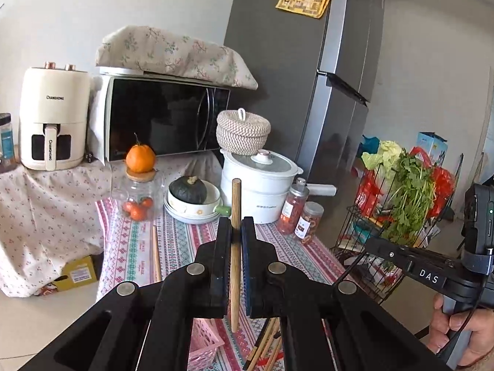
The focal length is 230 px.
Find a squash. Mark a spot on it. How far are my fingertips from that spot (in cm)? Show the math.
Where the fingertips would meet: pixel (236, 225), depth ≈ 13.1 cm
Squash: pixel (187, 189), depth ≈ 60.3 cm
Forward = object depth - fingertip depth = 60.3 - 13.1 = 47.2 cm
Right of the fingertips ≈ -13.4 cm
Down from the fingertips ≈ 2.8 cm
Total distance = √(forward² + right² + down²) = √(47.2² + (-13.4)² + 2.8²) = 49.1 cm
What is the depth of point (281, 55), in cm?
86.3
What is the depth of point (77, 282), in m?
0.564
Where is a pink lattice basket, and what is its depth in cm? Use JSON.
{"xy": [205, 340], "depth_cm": 25.7}
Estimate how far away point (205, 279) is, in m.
0.075
